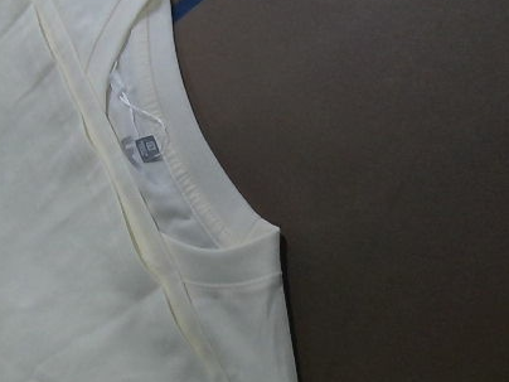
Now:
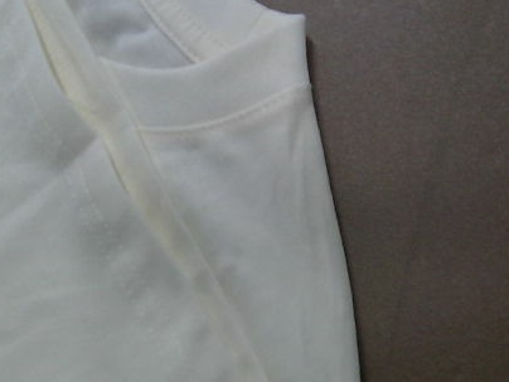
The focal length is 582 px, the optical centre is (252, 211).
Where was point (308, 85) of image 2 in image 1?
[279, 273]
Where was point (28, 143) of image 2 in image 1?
[118, 282]
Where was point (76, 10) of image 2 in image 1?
[147, 202]
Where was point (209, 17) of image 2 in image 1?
[225, 220]
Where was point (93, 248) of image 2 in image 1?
[157, 352]
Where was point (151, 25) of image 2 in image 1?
[191, 216]
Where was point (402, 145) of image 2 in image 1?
[331, 315]
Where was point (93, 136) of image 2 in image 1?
[157, 284]
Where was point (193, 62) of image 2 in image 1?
[216, 247]
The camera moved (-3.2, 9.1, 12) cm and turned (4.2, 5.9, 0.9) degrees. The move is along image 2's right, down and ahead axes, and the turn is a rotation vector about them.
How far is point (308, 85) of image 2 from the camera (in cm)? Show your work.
Same point in image 1: (279, 273)
Lens distortion: small
Without the rotation = (279, 273) rotated by (-4.2, -5.9, -0.9) degrees = (220, 317)
Parallax in y = 317 - 85 = 232 px
Pixels from centre = 317 - 211 = 106 px
Depth = (focal length * move down - pixels from centre * move ahead) / parallax = (582 * 9.1 - 106 * 12) / 232 = (5296.2 - 1272) / 232 = 4024.2 / 232 = 17.3 cm
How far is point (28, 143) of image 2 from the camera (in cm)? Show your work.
Same point in image 1: (118, 282)
Lens distortion: small
Without the rotation = (118, 282) rotated by (-4.2, -5.9, -0.9) degrees = (53, 331)
Parallax in y = 331 - 143 = 188 px
Pixels from centre = 331 - 211 = 120 px
Depth = (focal length * move down - pixels from centre * move ahead) / parallax = (582 * 9.1 - 120 * 12) / 188 = (5296.2 - 1440) / 188 = 3856.2 / 188 = 20.5 cm
